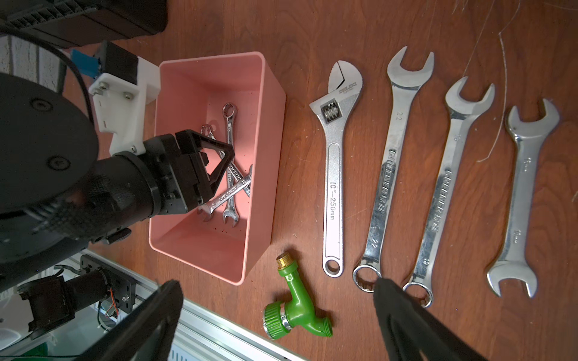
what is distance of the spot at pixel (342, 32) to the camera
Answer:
approximately 9.6 in
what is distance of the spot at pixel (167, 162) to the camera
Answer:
approximately 7.4 in
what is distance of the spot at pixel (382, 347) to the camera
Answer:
approximately 9.5 in
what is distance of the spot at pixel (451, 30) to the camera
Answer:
approximately 8.0 in
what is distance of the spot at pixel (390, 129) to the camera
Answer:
approximately 8.7 in
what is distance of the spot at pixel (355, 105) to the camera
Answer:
approximately 9.2 in
